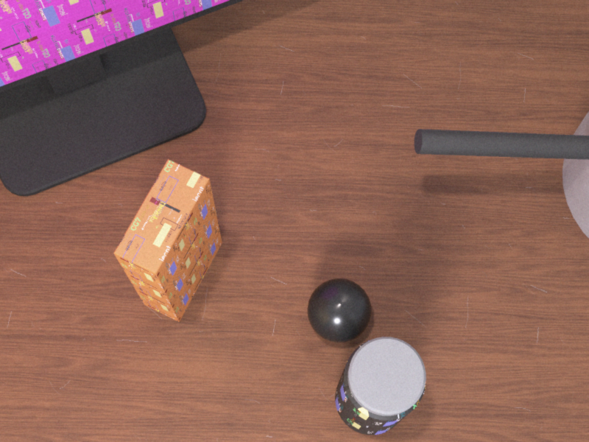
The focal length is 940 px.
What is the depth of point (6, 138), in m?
0.96
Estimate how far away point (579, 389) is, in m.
0.90
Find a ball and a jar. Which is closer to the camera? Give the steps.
Ball: at (339, 310), depth ≈ 85.5 cm
Jar: at (380, 385), depth ≈ 74.4 cm
Depths: 74.4 < 85.5
Closer to the camera: jar
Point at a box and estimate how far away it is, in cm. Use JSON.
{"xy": [171, 240], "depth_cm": 74.5}
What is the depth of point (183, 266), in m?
0.82
